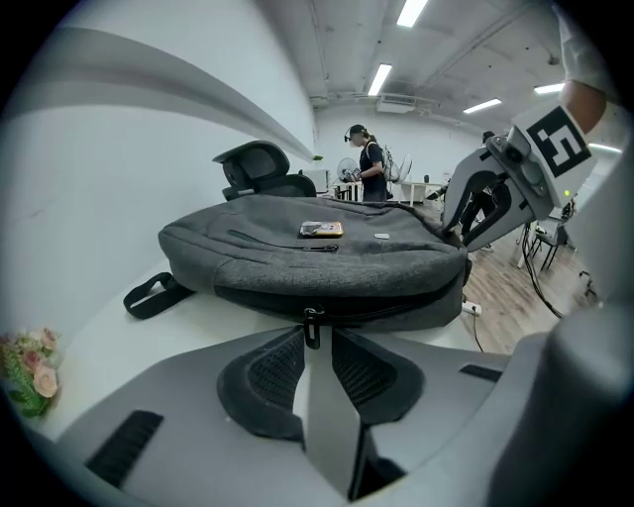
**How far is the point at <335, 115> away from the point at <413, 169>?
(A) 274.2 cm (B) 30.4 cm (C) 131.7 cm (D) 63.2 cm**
A

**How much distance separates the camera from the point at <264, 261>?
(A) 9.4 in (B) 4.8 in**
B

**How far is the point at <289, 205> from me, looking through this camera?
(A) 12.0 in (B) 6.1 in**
A

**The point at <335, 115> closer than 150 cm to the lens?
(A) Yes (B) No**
B

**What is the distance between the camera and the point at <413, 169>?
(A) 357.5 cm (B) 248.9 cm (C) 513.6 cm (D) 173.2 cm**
A

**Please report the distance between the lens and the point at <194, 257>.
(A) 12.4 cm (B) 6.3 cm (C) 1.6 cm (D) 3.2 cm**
A

